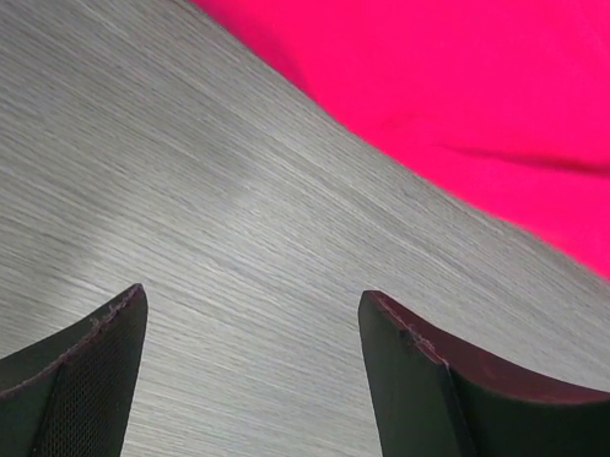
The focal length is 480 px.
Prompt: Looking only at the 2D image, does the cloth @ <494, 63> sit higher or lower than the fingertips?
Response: Higher.

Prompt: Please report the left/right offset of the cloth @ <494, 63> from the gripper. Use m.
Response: Right 0.127 metres.

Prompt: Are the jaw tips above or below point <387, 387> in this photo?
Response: Above.

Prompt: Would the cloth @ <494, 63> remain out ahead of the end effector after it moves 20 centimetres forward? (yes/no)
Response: No.

